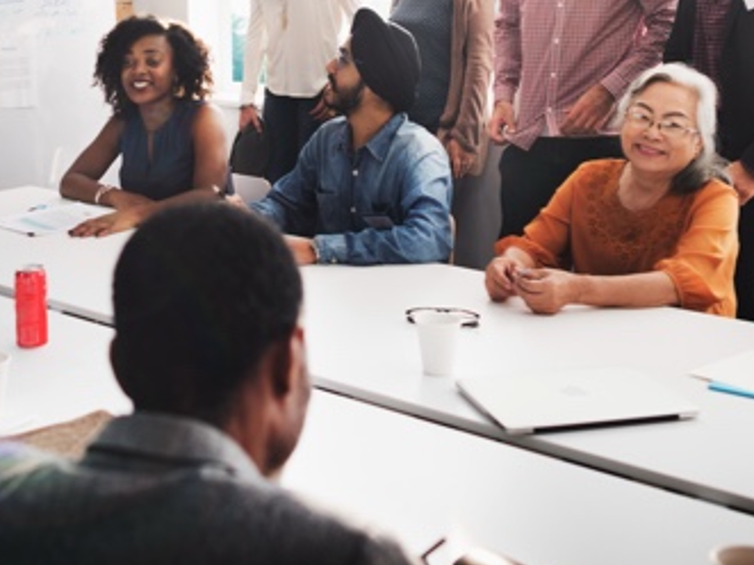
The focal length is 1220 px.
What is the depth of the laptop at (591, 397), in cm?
193.7
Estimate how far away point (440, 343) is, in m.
2.102
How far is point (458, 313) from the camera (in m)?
2.391
